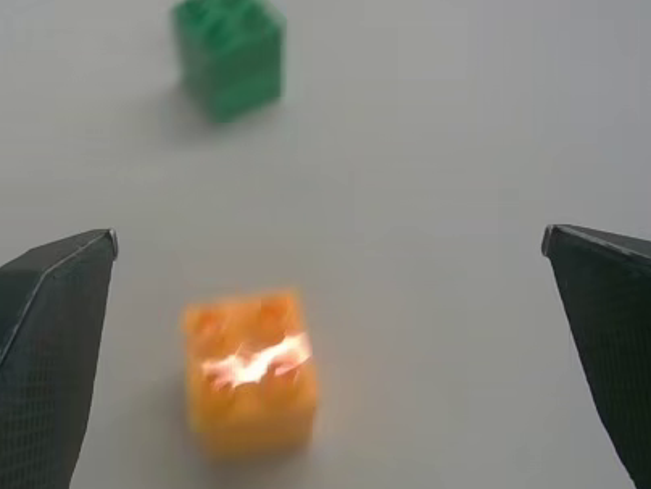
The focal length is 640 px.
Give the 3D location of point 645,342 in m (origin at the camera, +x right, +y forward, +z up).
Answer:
(0.038, 0.081, -0.012)

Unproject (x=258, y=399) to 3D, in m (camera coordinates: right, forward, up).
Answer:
(-0.017, 0.158, -0.038)

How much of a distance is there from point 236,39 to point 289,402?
0.129m

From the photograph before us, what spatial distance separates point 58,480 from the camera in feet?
0.239

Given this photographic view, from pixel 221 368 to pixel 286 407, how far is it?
18 millimetres

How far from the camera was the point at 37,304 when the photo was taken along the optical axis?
2.70 inches

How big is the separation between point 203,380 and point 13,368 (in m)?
0.098

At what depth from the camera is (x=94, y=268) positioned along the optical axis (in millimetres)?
89

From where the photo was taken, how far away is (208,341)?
16.2 cm

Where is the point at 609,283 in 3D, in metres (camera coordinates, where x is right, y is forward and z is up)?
(0.037, 0.087, -0.005)

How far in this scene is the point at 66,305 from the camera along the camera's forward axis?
0.077 meters

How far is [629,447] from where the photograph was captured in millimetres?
85

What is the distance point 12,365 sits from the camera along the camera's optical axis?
62 mm

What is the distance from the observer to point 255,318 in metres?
0.165

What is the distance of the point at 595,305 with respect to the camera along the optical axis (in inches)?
3.61
